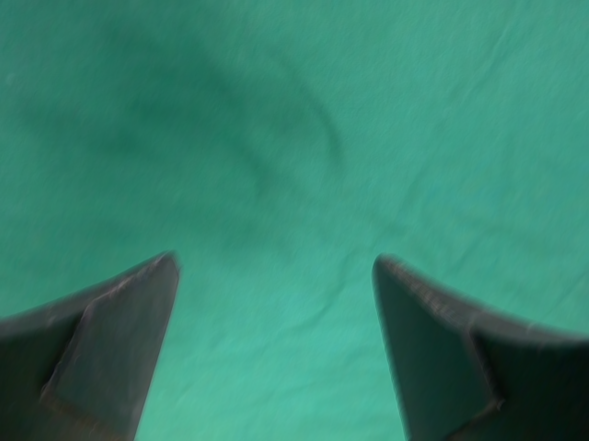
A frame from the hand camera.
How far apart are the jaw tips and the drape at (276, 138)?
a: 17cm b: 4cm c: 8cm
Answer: c
